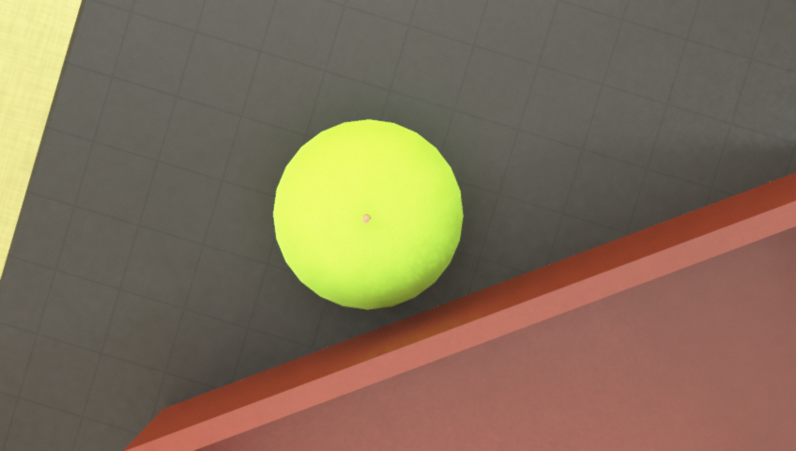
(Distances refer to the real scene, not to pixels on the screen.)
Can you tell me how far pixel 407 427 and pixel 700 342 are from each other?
0.345 feet

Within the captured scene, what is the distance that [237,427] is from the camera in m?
0.42

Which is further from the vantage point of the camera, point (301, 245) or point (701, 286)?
point (701, 286)

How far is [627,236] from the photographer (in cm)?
49.5

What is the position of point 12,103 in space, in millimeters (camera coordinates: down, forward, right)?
(-114, 1348, -361)

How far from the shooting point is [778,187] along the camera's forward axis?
1.547ft

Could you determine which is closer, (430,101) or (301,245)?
(301,245)

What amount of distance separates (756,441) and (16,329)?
25.9 centimetres

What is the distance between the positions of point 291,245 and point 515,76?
4.04 inches

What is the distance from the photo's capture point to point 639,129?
49.6 centimetres

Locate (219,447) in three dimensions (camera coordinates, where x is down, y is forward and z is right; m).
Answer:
(0.077, 0.498, -0.062)

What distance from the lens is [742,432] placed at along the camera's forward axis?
1.632 ft

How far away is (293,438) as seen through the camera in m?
0.50

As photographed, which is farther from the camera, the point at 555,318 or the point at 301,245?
the point at 555,318

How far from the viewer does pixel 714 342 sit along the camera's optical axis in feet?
1.63

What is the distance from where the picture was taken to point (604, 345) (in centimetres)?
49.6

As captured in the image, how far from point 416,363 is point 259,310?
0.09 m

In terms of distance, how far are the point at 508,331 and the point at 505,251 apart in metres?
0.08

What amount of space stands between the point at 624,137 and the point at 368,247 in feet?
0.36

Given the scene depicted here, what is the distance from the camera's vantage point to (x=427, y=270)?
453 millimetres

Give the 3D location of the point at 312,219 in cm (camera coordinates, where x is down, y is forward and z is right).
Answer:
(-0.2, 44.5, -2.6)
